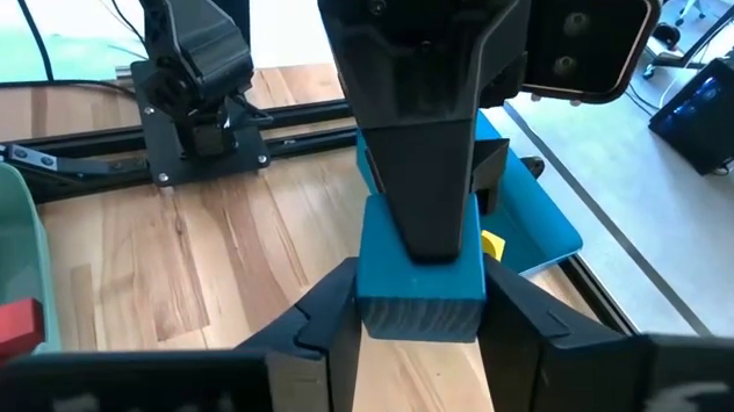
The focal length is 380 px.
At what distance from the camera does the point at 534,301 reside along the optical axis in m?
0.07

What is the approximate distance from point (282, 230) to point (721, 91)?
2.73 meters

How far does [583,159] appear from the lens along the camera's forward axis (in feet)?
6.79

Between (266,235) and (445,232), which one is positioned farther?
(266,235)

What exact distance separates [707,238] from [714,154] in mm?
598

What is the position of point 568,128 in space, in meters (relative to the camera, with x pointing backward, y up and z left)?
(-2.232, 0.469, -1.215)

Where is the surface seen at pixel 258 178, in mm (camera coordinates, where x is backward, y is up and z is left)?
(-464, 34, 132)

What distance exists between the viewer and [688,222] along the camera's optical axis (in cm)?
193.6

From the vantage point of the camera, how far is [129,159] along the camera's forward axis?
0.41 meters

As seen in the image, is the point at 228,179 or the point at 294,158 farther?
the point at 294,158

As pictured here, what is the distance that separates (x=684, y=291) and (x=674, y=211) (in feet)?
1.71

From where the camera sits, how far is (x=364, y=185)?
1.615 ft

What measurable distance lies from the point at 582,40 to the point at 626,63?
0.02 metres

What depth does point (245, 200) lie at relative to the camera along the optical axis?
44.2 centimetres

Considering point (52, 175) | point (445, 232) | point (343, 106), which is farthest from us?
point (343, 106)

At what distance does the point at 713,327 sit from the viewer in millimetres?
1567

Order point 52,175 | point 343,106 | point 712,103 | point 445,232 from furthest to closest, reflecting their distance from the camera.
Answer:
point 712,103
point 343,106
point 52,175
point 445,232

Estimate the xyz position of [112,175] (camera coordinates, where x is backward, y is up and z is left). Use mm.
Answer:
(-402, 32, 269)

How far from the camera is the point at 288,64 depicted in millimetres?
622

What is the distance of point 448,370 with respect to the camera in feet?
1.22

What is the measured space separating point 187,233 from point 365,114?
0.36 meters

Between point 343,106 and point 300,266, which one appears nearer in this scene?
point 300,266

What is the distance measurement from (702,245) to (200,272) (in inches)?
94.03
